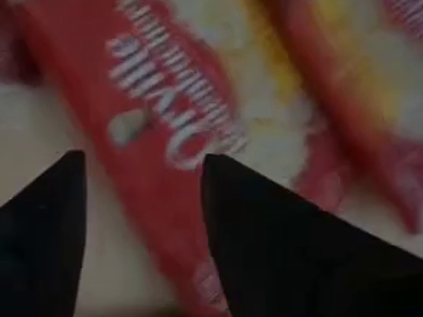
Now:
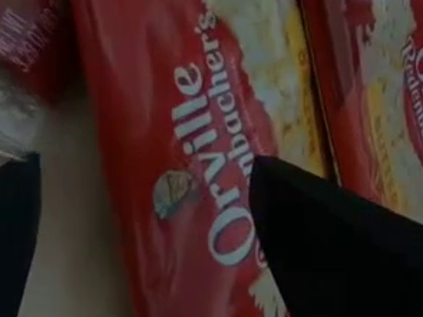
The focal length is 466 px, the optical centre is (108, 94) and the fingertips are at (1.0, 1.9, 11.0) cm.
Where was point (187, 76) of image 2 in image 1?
[120, 43]
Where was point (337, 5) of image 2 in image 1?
out of view
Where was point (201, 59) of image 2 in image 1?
[130, 27]
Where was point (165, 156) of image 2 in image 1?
[116, 104]
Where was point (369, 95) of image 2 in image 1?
[321, 3]
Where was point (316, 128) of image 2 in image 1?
[278, 40]
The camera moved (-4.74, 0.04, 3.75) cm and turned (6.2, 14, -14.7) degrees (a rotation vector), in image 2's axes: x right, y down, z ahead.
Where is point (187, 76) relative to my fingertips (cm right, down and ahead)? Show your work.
In image 1: (120, 43)
Lens distortion: small
Corrected for the turn = (120, 43) rotated by (-6.2, -14, 14.7) degrees = (12, 83)
Shift in x = 12 - 187 = -175 px
Pixels from centre = 12 - 108 = -96 px
Depth = (focal length * move right - pixels from centre * move ahead) / shift = (466 * (-4.74) - (-96) * 3.75) / (-175) = (-2208.84 - (-360)) / (-175) = -1848.84 / (-175) = 10.6 cm
Right of the camera = (x - centre x) * depth / focal length = (187 - 108) * 10.6 / 466 = 1.8 cm
Down from the camera = (y - centre y) * depth / focal length = (76 - 94) * 10.6 / 466 = -0.4 cm
Offset = (right, down, depth) - fingertips = (1.8, -0.4, 10.6) - (1.0, 1.9, 11.0) = (0.8, -2.3, -0.4) cm
Would the fingertips close on that exact spot? no
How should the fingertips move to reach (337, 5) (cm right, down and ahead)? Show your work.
In image 1: out of view, so can't triangulate
Estimated depth ~ 14.5 cm
Right of the camera = (x - centre x) * depth / focal length = (337 - 108) * 14.5 / 466 = 7.1 cm
Down from the camera = (y - centre y) * depth / focal length = (5 - 94) * 14.5 / 466 = -2.8 cm
Offset = (right, down, depth) - fingertips = (7.1, -2.8, 14.5) - (1.0, 1.9, 11.0) = (6.1, -4.7, 3.5) cm
Would the fingertips close on that exact spot? no
